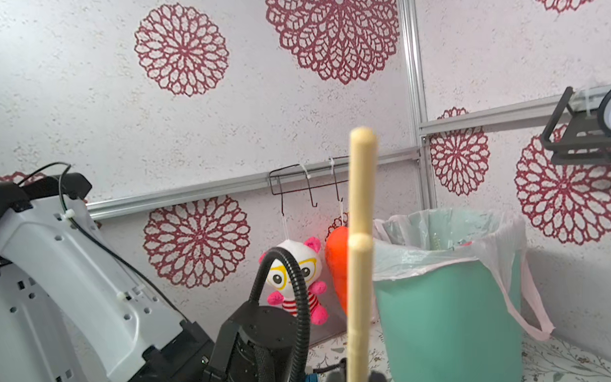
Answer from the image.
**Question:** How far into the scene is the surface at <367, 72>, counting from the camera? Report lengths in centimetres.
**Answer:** It's about 86.8 centimetres away.

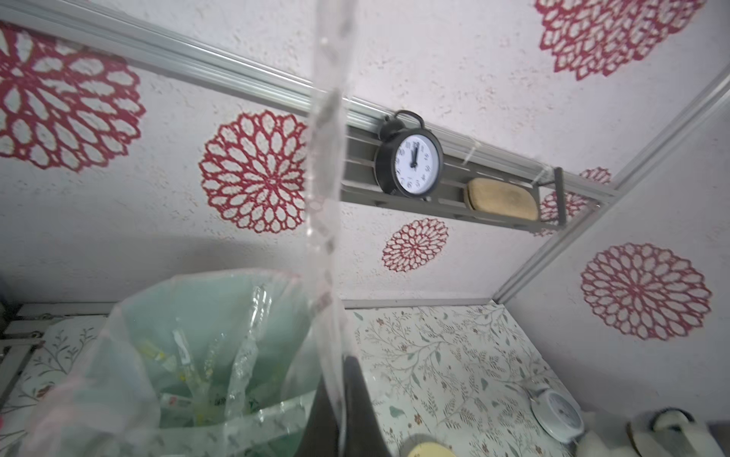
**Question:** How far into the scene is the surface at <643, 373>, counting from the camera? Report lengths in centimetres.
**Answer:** It's about 59.3 centimetres away.

